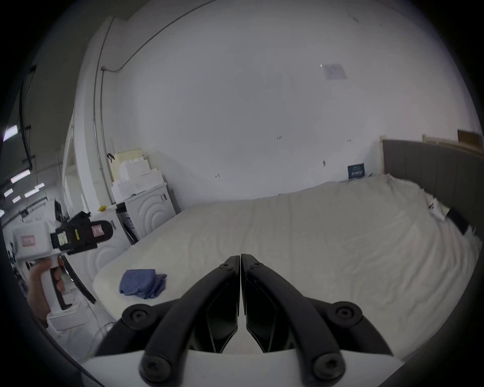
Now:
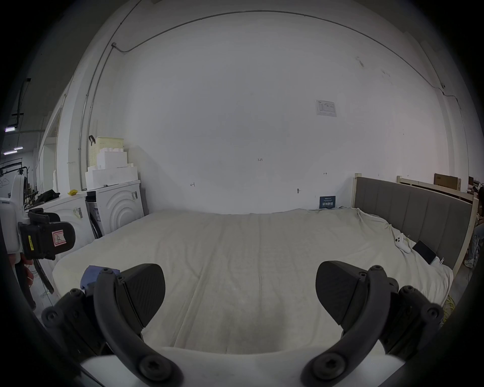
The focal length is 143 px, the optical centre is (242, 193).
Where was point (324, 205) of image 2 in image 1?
[354, 175]
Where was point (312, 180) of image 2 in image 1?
[336, 150]
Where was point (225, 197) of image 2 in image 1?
[251, 182]
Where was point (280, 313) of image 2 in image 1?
[312, 296]
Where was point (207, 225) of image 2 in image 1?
[237, 213]
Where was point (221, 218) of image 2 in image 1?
[251, 203]
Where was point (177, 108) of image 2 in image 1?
[185, 106]
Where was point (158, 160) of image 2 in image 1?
[179, 159]
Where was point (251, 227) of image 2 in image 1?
[280, 208]
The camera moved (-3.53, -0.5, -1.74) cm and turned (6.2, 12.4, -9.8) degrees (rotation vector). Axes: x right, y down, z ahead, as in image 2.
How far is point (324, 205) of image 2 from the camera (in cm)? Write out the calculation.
In image 1: (354, 175)
Lens distortion: too large to triangulate
Depth by eye ≈ 123.5 cm
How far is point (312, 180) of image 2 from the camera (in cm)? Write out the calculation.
In image 1: (336, 150)
Lens distortion: too large to triangulate
Depth by eye ≈ 121.4 cm
